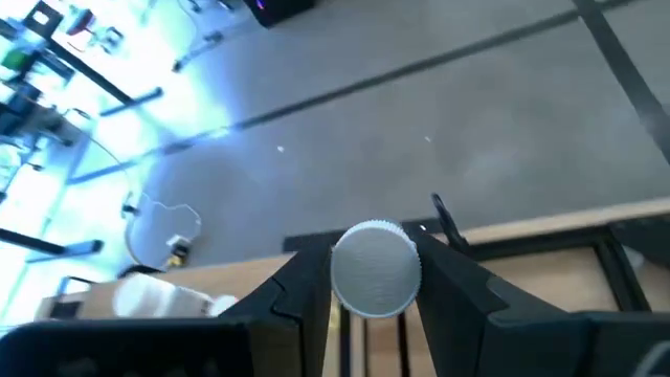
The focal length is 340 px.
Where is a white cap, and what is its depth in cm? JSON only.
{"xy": [375, 265], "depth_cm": 9.5}
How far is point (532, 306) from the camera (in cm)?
6.1
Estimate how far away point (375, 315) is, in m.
0.10
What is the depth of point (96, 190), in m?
2.59
